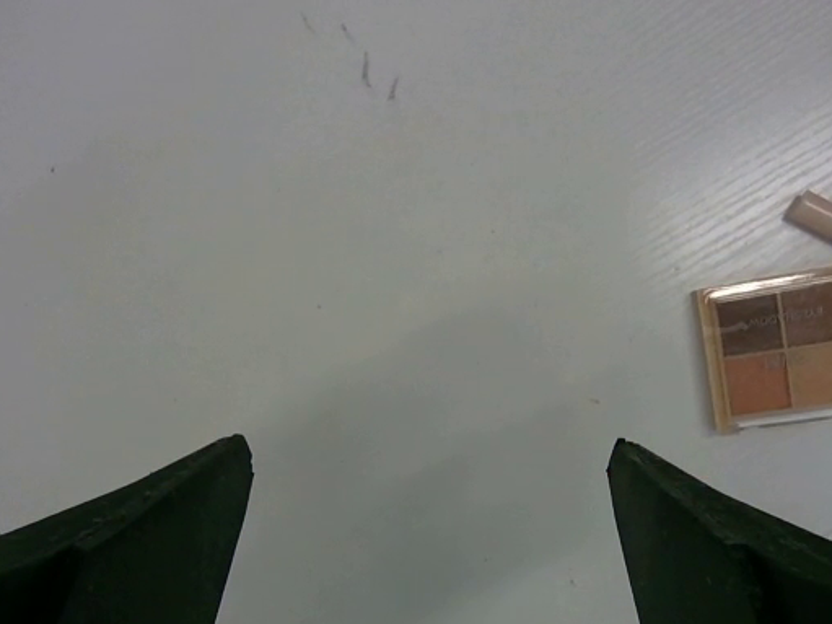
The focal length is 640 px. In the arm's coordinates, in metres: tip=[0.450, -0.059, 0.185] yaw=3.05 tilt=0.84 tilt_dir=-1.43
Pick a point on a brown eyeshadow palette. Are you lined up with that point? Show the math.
Brown eyeshadow palette: pixel (788, 342)
Where the gripper would land if lowered straight down: (530, 388)
Offset right in the image ≈ 0.116 m
Offset up in the image ≈ 0.022 m
Image right, in the arm's axes = (cos(yaw), sin(yaw)) = (cos(3.05), sin(3.05)) = (-0.996, 0.091)
Image up, in the arm's axes = (-sin(yaw), cos(yaw)) = (-0.091, -0.996)
Move = offset right × image right + offset up × image up = 0.116 × (-0.996, 0.091) + 0.022 × (-0.091, -0.996) = (-0.118, -0.011) m
Goal = tip + move = (0.450, -0.059) + (-0.118, -0.011) = (0.332, -0.070) m
Length of the move = √((-0.118)² + (-0.011)²) = 0.119 m
Lined up (within 0.02 m)? 0.119 ≥ 0.02, so no
